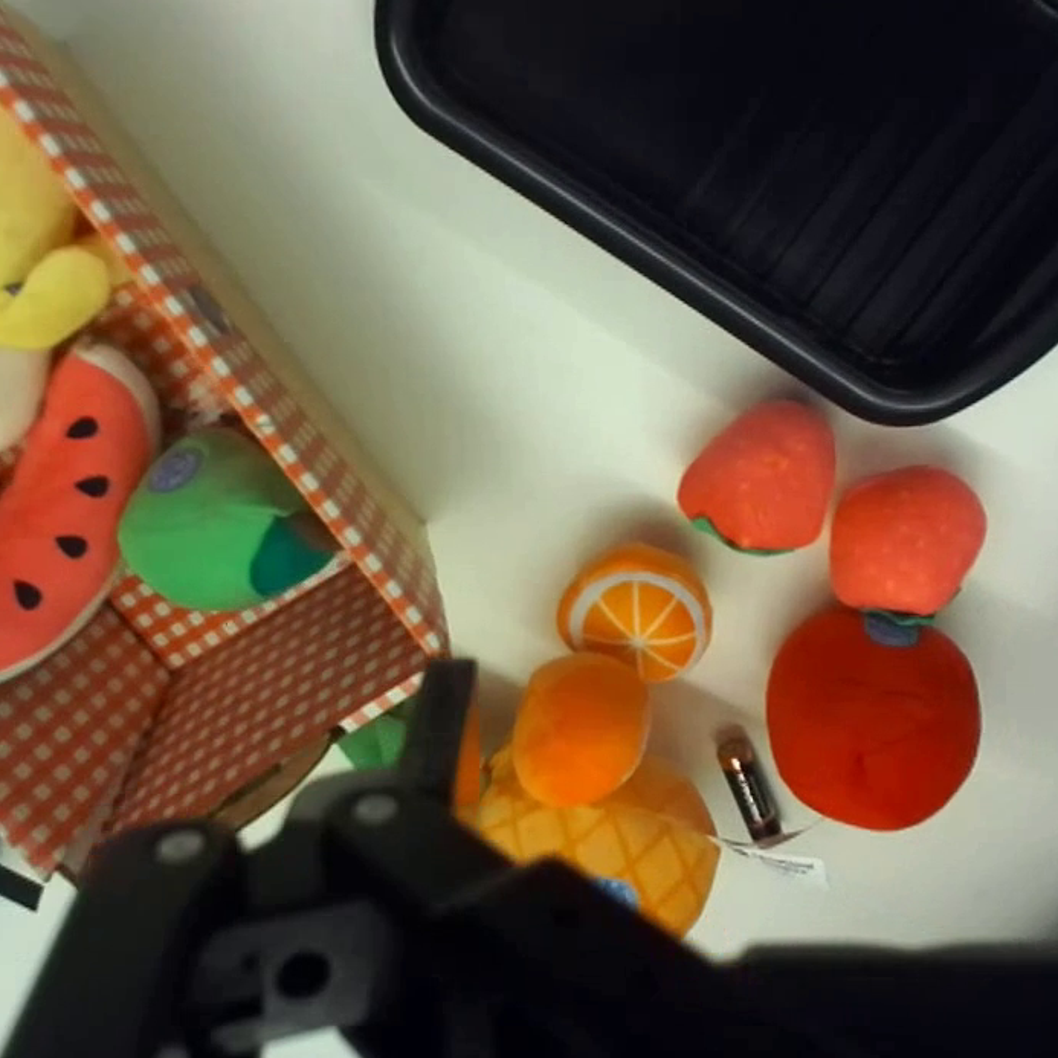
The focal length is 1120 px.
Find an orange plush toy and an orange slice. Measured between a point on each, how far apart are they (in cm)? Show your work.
Orange plush toy: pixel (909, 529), depth ≈ 38.9 cm
Orange slice: pixel (637, 616), depth ≈ 41.5 cm
Offset across the image ≈ 9.8 cm
Depth offset = 41.5 - 38.9 = 2.6 cm
Distance = √(offset across the image² + depth offset²) = √(9.8² + 2.6²) = 10.1 cm
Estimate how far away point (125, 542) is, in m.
0.396
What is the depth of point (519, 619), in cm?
46.8
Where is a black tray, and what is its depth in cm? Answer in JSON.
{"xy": [881, 170], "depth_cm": 38.4}
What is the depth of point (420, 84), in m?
0.365
